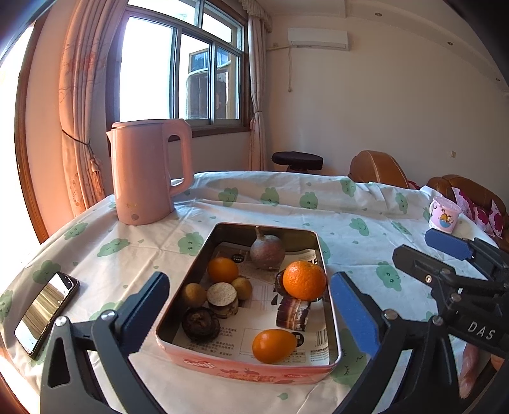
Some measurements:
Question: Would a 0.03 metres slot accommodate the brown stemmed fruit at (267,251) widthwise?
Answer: nope

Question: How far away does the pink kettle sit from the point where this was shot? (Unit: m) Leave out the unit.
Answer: 0.339

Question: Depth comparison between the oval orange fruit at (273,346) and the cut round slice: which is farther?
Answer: cut round slice

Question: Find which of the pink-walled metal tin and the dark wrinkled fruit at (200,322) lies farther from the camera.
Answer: dark wrinkled fruit

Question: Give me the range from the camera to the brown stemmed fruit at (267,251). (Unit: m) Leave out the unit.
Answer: 0.242

